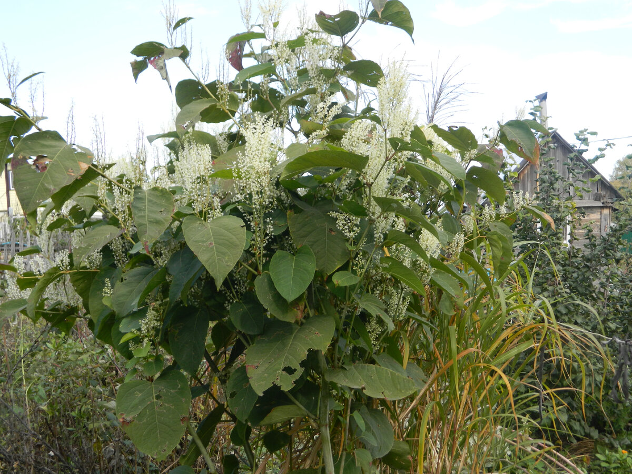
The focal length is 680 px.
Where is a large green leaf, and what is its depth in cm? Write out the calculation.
Position in the image: (373, 381)
Edges: (326, 372), (416, 389)
Apparent size = √((416 - 326)² + (389 - 372)²) = 92 px
Actual size ≈ 22.1 cm
Distance = focal length × actual size / apparent size = 680 × 22.1 / 92 = 163.3 cm
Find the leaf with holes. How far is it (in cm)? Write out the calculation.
Position in the image: (285, 351)
Edges: (249, 378), (331, 316)
Apparent size = √((331 - 249)² + (378 - 316)²) = 103 px
Actual size ≈ 24.1 cm
Distance = focal length × actual size / apparent size = 680 × 24.1 / 103 = 159.1 cm
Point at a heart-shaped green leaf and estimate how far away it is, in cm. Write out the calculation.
Position in the image: (155, 412)
Edges: (146, 453), (164, 373)
Apparent size = √((164 - 146)² + (453 - 373)²) = 82 px
Actual size ≈ 19.8 cm
Distance = focal length × actual size / apparent size = 680 × 19.8 / 82 = 164.2 cm
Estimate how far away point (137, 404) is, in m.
1.642
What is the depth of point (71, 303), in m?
1.873
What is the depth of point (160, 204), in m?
1.607
